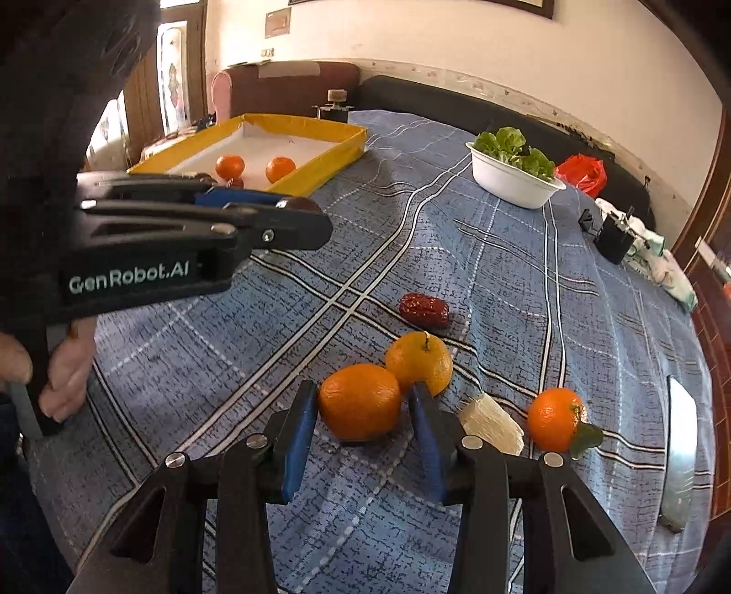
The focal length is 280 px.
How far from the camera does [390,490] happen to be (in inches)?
4.18

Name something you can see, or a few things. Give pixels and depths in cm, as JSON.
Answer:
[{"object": "red date", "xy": [424, 310], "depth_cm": 16.2}, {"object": "orange", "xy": [360, 401], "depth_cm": 10.4}, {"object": "leaf", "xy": [585, 438], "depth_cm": 10.0}]

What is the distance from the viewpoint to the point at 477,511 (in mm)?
49

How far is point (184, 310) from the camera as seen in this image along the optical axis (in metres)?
0.16

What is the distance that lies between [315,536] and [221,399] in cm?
8.0

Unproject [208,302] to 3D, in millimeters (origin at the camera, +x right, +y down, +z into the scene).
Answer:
(-100, -9, 164)

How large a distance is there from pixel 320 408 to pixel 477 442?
63 millimetres

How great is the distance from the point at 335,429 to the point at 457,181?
341 millimetres

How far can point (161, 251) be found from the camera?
54 mm

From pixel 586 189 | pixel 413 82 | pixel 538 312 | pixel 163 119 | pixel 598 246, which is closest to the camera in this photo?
pixel 538 312

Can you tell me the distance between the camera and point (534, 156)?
0.29 metres

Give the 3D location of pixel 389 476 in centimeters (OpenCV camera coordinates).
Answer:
(1.3, 7.2, 11.1)

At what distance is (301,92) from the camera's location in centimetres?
114.8

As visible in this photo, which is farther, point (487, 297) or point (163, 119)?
point (163, 119)

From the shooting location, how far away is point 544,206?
0.33 m

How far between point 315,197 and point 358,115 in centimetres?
42.9

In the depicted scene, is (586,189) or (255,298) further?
(586,189)

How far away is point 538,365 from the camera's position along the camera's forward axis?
16.0cm
